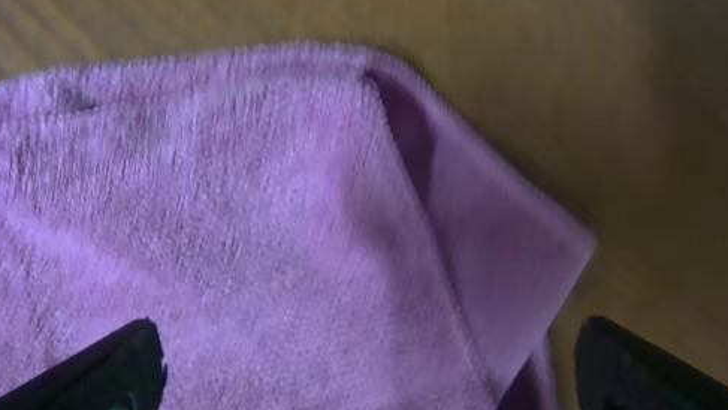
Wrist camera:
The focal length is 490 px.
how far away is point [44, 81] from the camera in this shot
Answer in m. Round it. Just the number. 0.18
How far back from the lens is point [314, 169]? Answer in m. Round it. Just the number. 0.18
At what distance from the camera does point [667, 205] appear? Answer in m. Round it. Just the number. 0.19
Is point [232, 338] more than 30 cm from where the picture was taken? nope
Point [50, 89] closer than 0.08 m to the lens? nope
